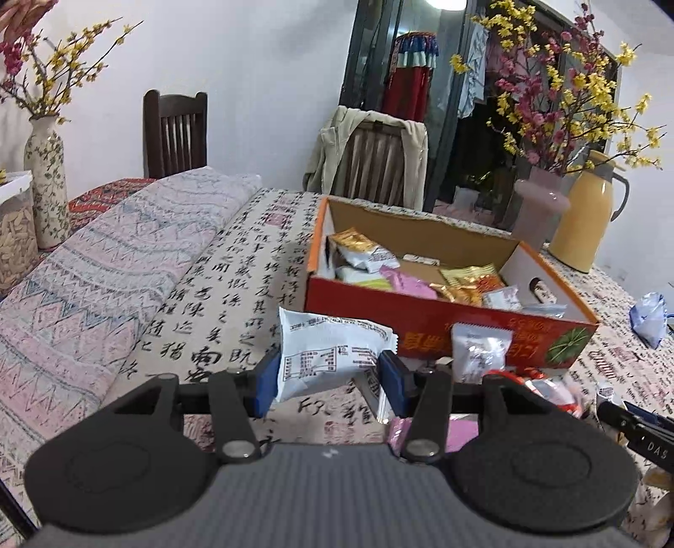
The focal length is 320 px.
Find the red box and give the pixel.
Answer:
(421, 321)

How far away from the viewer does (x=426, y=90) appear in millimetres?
1316

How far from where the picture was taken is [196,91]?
37.07 inches

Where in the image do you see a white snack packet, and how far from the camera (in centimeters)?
[324, 350], 14.5 centimeters

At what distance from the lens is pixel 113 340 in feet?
0.673

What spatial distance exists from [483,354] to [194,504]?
246 millimetres

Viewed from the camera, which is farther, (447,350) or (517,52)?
(517,52)

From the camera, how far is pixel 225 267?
14.40 inches

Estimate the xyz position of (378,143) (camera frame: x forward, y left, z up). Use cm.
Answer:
(135.6, -21.3, 63.0)

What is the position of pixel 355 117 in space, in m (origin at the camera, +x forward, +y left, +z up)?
(1.275, -0.104, 0.722)

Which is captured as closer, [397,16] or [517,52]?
[517,52]

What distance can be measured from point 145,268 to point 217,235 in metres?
0.145

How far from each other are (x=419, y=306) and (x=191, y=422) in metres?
0.192

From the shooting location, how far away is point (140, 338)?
237 millimetres

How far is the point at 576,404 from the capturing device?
0.544 feet

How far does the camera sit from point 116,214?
0.378 metres

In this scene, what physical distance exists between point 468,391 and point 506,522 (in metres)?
0.063

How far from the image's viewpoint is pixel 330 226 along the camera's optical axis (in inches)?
16.34

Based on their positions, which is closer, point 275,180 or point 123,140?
point 123,140
